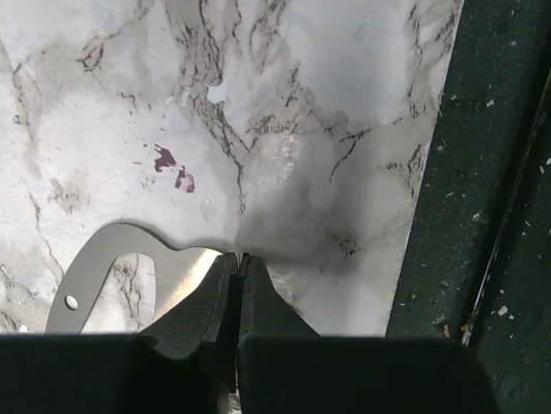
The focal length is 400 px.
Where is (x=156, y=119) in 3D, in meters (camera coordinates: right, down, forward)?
(-0.045, -0.032, 0.149)

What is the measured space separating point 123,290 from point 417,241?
127 mm

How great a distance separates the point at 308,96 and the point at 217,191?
48 millimetres

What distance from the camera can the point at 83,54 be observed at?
5.82 inches

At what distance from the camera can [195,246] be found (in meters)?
0.163

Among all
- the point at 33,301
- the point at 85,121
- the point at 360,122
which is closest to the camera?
the point at 360,122

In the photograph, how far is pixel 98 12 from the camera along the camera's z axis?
0.142 m

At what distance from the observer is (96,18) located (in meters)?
0.143

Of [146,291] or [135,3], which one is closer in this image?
[135,3]

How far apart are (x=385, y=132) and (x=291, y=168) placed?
0.033m

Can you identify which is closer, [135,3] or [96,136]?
[135,3]

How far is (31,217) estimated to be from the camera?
18.0cm

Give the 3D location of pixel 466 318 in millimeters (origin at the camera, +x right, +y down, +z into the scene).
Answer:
(70, 41, 150)

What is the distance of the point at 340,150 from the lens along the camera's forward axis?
13.7 centimetres

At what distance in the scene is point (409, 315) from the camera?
0.153m

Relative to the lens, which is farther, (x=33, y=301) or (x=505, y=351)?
(x=33, y=301)

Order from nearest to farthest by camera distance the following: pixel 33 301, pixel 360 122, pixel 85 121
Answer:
pixel 360 122 < pixel 85 121 < pixel 33 301

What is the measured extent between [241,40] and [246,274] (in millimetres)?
76

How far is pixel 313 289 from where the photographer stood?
156 mm

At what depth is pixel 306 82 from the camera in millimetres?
133

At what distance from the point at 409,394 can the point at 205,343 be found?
1.82 inches

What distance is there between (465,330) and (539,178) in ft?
0.200

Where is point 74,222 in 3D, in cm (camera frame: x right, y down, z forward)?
(-8.9, 0.7, 17.4)
